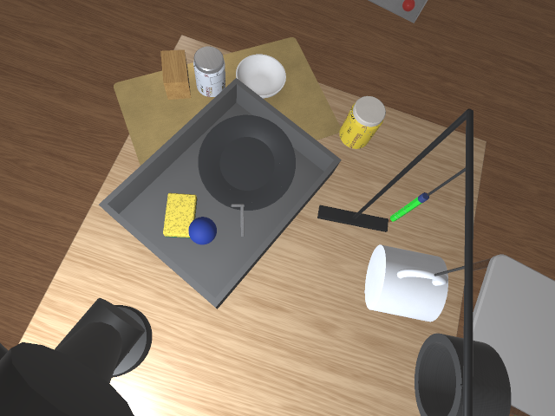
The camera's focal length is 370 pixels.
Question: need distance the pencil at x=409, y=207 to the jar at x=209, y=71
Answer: 52.9 cm.

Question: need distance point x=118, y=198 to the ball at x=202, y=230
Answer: 18.1 cm.

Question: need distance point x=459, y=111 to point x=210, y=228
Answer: 176.9 cm.

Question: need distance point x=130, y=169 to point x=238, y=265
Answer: 32.2 cm.

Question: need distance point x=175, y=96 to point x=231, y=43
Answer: 124.4 cm.

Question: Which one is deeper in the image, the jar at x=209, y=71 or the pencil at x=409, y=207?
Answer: The jar.

